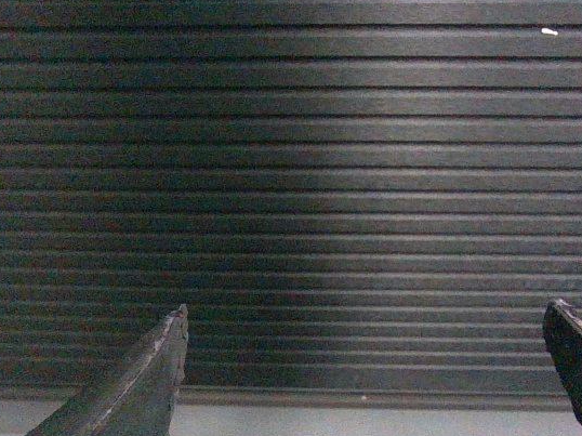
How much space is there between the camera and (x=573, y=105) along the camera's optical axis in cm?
33.4

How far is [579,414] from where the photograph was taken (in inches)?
3.12

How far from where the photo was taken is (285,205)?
39.7 cm

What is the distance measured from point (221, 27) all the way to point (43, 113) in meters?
0.168

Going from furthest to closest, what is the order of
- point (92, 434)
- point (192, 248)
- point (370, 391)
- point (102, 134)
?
point (370, 391)
point (192, 248)
point (102, 134)
point (92, 434)

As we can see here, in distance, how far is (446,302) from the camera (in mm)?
439

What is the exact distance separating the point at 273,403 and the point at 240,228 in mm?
242

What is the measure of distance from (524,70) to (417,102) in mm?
83

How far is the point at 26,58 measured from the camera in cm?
35.5

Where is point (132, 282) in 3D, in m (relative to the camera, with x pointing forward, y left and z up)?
(0.451, 0.159, -0.066)

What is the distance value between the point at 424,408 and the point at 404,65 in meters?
0.399

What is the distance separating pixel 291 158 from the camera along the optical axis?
14.69 inches

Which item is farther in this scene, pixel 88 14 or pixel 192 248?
pixel 192 248

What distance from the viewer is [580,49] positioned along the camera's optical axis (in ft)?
1.031

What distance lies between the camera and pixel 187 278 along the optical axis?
1.457 feet

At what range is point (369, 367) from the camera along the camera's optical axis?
1.591 ft

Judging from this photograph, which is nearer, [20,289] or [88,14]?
[88,14]

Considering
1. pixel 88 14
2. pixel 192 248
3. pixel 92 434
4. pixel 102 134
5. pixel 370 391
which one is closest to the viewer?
pixel 92 434

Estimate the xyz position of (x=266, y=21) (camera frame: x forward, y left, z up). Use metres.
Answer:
(0.324, 0.018, 0.145)

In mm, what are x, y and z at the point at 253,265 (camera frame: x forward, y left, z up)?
(431, 36, -47)

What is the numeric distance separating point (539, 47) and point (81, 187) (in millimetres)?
396

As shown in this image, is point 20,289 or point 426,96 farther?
point 20,289

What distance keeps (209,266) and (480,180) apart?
0.874 feet
